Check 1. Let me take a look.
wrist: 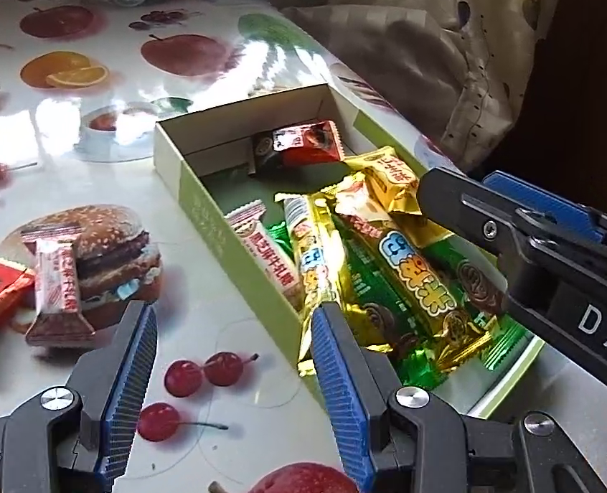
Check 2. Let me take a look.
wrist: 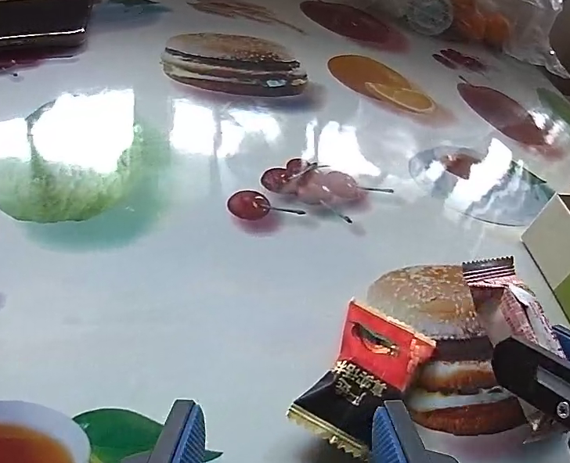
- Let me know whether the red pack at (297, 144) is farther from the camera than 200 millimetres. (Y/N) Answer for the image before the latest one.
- Y
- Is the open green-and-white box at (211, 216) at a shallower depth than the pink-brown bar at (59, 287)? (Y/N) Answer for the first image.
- N
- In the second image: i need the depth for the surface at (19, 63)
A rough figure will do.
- The camera is 249 millimetres from the surface at (19, 63).
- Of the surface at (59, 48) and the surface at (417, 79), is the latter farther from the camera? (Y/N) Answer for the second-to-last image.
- Y
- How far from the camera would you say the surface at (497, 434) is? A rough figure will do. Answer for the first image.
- It's about 79 millimetres away.
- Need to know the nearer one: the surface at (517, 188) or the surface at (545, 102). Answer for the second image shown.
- The surface at (517, 188) is closer to the camera.
